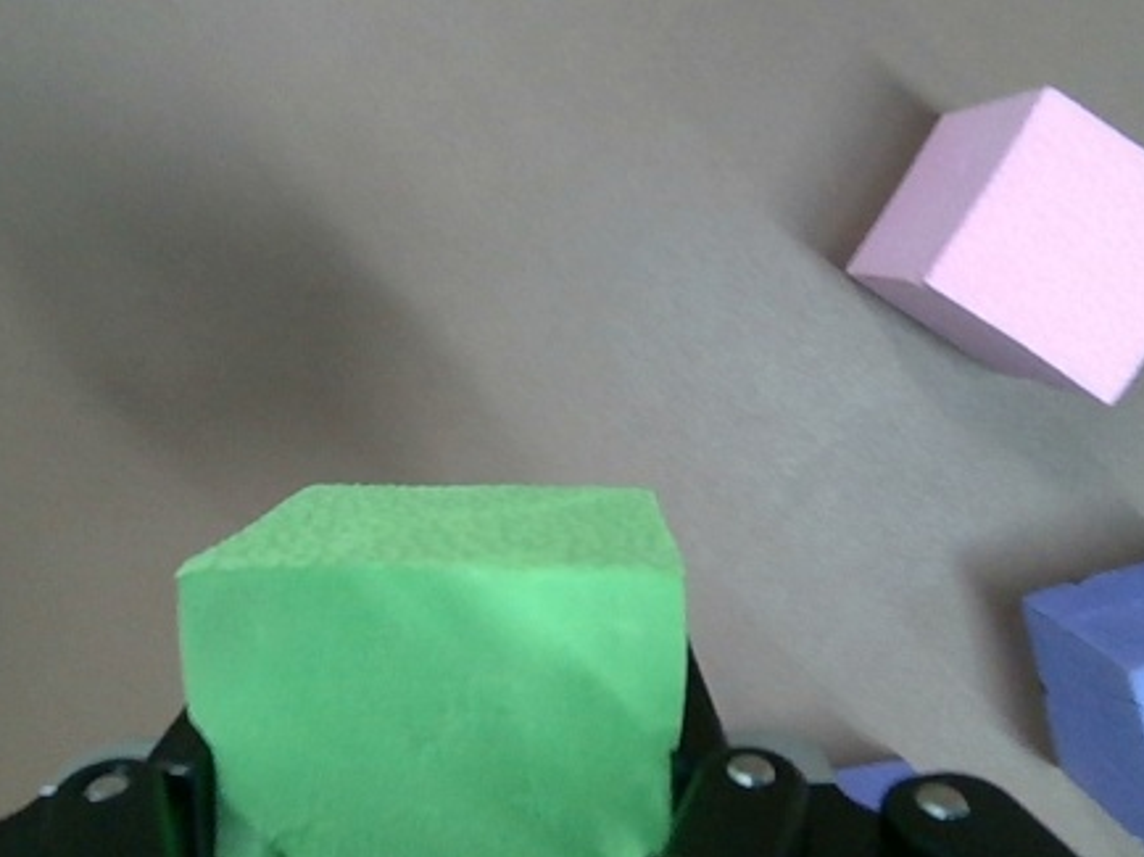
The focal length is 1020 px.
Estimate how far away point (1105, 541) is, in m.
0.326
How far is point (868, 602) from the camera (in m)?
0.324
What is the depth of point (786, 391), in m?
0.322
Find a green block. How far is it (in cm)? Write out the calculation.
Pixel: (436, 673)
Endpoints: (188, 705), (681, 705)
Size in pixels = 681 - 188 = 493 px
True size: about 5.7 cm
Depth = focal length * true size / size in pixels = 1020 * 5.7 / 493 = 11.8 cm
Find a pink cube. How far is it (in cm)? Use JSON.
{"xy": [1039, 238], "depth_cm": 26.0}
